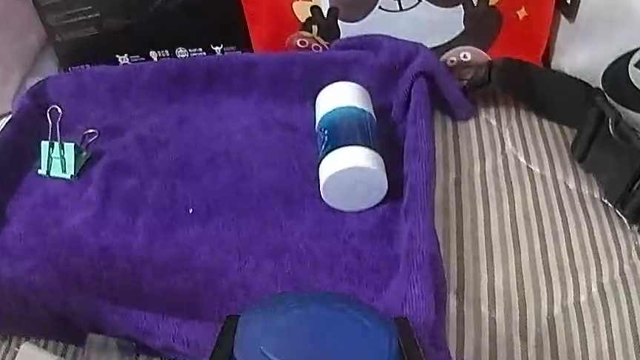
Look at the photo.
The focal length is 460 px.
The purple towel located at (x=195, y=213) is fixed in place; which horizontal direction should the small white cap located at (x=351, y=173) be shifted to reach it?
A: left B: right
A
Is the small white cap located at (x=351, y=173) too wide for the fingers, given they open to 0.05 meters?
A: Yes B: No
B
